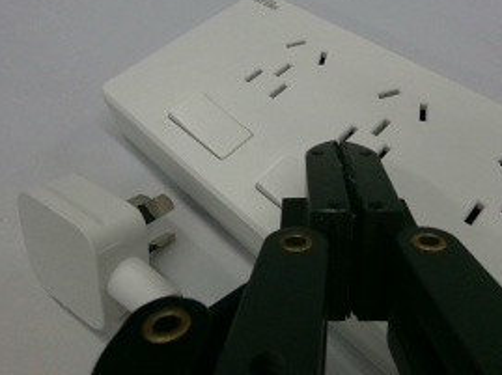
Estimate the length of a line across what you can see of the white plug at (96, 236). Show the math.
Real span ≈ 3.8 cm
Edge pixels: (93, 185), (102, 327)
Apparent span = √((102 - 93)² + (327 - 185)²) = 142 px
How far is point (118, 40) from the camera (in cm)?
20.9
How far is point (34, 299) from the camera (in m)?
0.127
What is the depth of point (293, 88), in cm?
14.4
